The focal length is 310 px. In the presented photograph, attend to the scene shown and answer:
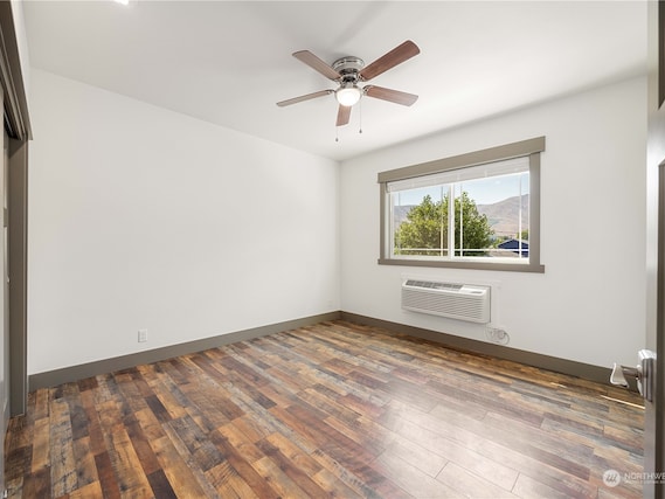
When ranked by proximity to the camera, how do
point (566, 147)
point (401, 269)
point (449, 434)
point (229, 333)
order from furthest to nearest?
1. point (401, 269)
2. point (229, 333)
3. point (566, 147)
4. point (449, 434)

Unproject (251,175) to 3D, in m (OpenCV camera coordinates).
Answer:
(-1.04, -0.94, 3.87)

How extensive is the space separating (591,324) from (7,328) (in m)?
4.57

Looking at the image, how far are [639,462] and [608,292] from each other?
58.9 inches

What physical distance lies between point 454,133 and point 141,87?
3.35 m

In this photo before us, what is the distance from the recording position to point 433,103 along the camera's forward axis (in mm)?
3078

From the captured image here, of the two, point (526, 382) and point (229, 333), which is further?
point (229, 333)

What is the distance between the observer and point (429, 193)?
421 cm

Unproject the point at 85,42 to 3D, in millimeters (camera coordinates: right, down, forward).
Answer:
(-1748, -1463, 2070)

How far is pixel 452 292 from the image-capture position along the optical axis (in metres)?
3.66

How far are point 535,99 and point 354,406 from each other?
324 cm

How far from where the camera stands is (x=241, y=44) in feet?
7.00

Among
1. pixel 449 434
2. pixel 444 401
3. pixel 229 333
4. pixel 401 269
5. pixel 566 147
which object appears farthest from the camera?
pixel 401 269

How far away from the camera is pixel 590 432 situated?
6.82 feet

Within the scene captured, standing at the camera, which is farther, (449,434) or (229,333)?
(229,333)

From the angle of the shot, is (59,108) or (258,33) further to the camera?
(59,108)

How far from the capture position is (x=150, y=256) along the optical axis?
9.81 ft

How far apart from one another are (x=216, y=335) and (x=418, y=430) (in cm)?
241

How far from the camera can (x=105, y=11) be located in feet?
5.91

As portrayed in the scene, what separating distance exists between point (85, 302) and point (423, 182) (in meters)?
3.94

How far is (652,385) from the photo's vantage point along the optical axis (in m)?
0.73

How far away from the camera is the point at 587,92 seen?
2.92 m

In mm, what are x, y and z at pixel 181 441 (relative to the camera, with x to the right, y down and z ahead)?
(-924, 1170, 1819)
